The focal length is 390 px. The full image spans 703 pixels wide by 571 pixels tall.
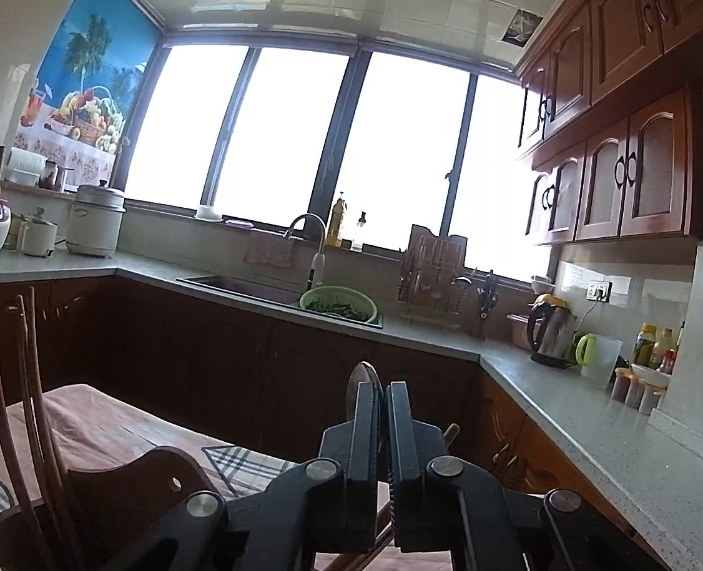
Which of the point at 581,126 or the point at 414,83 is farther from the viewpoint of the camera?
the point at 414,83

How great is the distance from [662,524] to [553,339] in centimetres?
108.9

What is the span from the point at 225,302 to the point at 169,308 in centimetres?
23.9

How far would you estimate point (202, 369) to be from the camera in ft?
4.381

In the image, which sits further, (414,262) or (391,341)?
(414,262)

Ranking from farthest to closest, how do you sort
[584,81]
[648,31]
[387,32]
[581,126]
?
[387,32] → [581,126] → [584,81] → [648,31]

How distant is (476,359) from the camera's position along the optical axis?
1261mm

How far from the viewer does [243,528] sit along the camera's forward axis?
0.062 m

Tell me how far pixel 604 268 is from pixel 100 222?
2239 millimetres

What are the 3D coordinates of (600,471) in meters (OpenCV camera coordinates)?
(0.378, 0.286, 0.446)

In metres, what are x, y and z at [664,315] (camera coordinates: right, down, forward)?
(1.047, 0.097, 0.973)

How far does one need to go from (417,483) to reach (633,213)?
3.824 feet

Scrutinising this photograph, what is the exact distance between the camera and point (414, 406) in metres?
1.298

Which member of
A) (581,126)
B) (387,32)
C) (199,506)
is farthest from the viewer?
(387,32)

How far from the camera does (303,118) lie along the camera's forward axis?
2023 millimetres

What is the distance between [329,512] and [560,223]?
163.3 centimetres

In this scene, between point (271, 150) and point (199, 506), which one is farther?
point (271, 150)

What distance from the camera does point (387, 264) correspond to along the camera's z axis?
5.977 feet

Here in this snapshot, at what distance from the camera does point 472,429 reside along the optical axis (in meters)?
1.144

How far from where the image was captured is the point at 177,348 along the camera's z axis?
133.5 centimetres

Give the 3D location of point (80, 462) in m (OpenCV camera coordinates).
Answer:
(-0.305, 0.192, 0.314)

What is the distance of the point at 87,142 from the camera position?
165.7cm

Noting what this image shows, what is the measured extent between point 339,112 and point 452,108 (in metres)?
0.637
